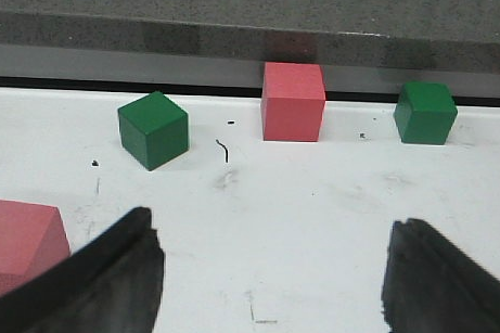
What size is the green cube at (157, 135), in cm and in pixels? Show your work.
True span ~ 6.6 cm
Endpoints: (139, 99), (170, 160)
Apparent span = sqrt((170 - 139)**2 + (160 - 99)**2) = 68 px
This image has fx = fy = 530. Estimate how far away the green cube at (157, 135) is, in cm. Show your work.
Distance from the camera = focal length * true span / apparent span = 530 * 6.6 / 68 = 51.4 cm
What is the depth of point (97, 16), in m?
0.537
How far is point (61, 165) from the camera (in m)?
0.511
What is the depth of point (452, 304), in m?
0.088
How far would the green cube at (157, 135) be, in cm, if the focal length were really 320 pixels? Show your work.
Distance from the camera = focal length * true span / apparent span = 320 * 6.6 / 68 = 31.1 cm
